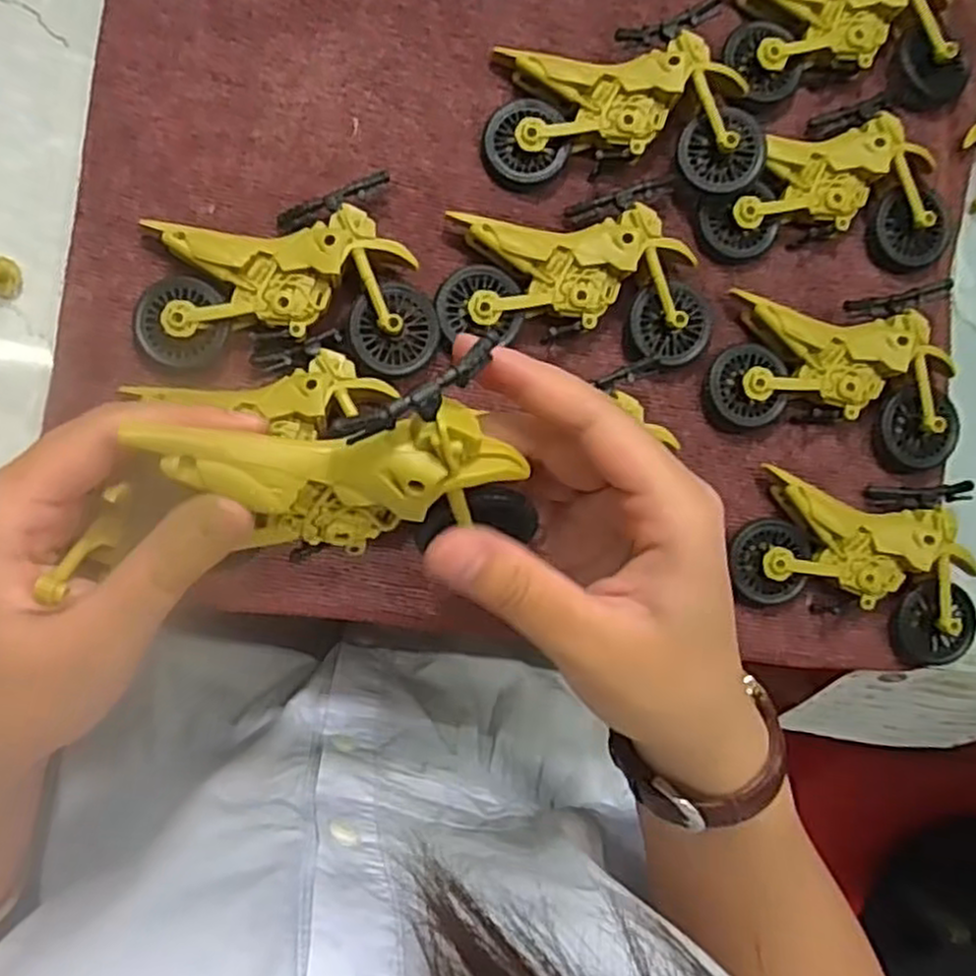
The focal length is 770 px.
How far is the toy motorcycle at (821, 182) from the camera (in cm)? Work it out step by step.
Endpoints: (696, 213), (943, 215)
Actual span ≈ 11.1 cm
Apparent span = √((943 - 696)² + (215 - 213)²) = 247 px
Depth = focal length × actual span / apparent span = 770 × 11.1 / 247 = 34.6 cm
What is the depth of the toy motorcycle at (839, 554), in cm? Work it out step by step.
Endpoints: (731, 565), (975, 565)
Actual span ≈ 11.0 cm
Apparent span = 975 - 731 = 244 px
Depth = focal length × actual span / apparent span = 770 × 11.0 / 244 = 34.7 cm
